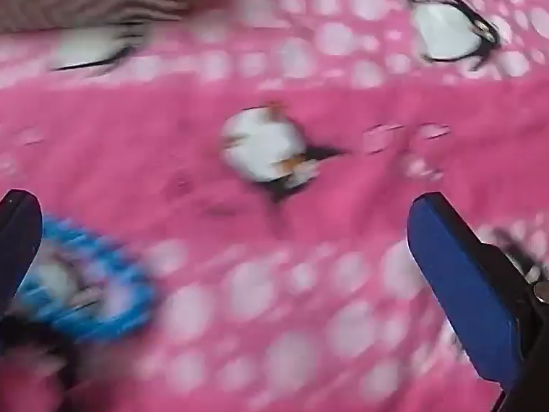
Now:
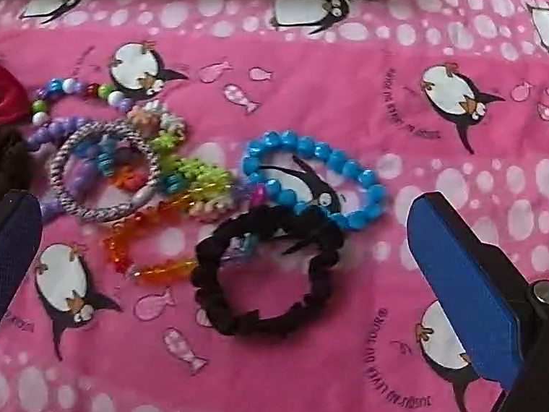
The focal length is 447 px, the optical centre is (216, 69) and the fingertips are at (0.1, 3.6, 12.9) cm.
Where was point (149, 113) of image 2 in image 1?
out of view
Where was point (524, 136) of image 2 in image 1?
[374, 205]
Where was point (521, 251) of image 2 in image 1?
[351, 373]
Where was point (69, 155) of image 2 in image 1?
out of view
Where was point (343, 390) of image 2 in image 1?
out of view
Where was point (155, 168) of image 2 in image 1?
out of view
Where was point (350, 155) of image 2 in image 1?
[117, 242]
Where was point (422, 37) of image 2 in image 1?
[237, 67]
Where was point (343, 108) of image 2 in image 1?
[117, 177]
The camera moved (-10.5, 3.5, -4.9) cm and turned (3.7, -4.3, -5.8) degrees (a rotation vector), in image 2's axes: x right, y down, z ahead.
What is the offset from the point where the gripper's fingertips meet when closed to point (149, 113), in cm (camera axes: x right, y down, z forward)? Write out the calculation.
Same point in image 1: out of view, so can't triangulate
Estimated depth ~ 24.1 cm
Right of the camera = (x - centre x) * depth / focal length = (149 - 216) * 24.1 / 447 = -3.6 cm
Down from the camera = (y - centre y) * depth / focal length = (113 - 69) * 24.1 / 447 = 2.4 cm
Offset = (right, down, depth) - fingertips = (-3.6, 2.4, 24.1) - (0.1, 3.6, 12.9) = (-3.7, -1.2, 11.2) cm
Is that point where the fingertips would close? no
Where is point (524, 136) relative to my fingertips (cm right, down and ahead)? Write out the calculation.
Same point in image 1: (374, 205)
Lens distortion: too large to triangulate
Estimated depth ~ 20.8 cm
Right of the camera ~ 17.5 cm
Down from the camera ~ 3.8 cm
Offset = (right, down, depth) - fingertips = (17.5, 3.8, 20.8) - (0.1, 3.6, 12.9) = (17.4, 0.2, 7.9) cm
Is that point where the fingertips would close? no
